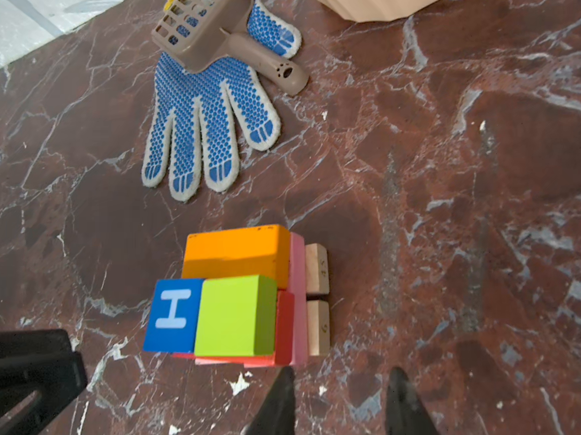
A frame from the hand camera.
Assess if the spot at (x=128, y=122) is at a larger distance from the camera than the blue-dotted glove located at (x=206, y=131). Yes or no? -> Yes.
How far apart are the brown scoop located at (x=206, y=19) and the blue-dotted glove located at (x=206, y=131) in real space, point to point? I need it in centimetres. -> About 8.9 cm.
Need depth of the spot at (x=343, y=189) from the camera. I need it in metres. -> About 0.209 m.
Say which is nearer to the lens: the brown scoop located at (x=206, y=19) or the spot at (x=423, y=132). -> The spot at (x=423, y=132).
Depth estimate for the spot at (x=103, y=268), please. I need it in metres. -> About 0.296 m.
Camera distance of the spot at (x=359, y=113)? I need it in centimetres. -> About 21.8 cm.
